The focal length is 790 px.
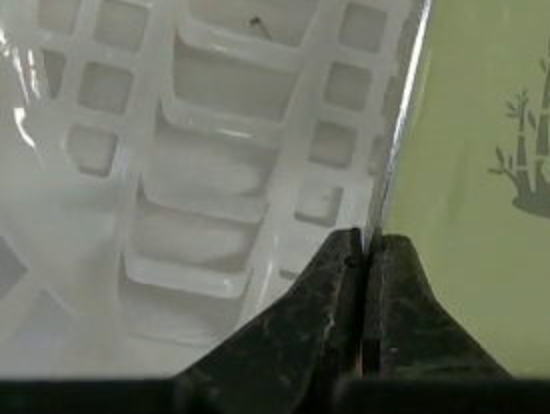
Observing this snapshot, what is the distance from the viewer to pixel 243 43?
10.91 inches

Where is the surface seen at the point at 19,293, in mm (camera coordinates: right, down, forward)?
(-85, 29, 284)

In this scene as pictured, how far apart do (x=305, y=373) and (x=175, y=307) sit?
211 millimetres

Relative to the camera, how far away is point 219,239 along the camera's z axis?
0.288 m

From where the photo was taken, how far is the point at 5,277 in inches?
11.11

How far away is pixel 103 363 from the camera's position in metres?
0.292

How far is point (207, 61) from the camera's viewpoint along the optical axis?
0.277 meters

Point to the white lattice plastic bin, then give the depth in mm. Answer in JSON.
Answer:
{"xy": [79, 77], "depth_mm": 273}

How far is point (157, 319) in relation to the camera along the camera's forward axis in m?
0.291

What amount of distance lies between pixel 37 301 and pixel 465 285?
0.155 m

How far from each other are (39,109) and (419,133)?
145mm

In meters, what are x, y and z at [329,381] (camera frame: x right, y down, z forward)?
(0.006, 0.018, 0.083)

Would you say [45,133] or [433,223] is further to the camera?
[45,133]

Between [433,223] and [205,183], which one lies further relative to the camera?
[205,183]

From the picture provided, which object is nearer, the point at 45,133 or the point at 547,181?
the point at 547,181

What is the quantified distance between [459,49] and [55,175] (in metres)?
0.155

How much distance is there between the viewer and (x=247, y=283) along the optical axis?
0.292 meters

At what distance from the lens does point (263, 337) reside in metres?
0.096
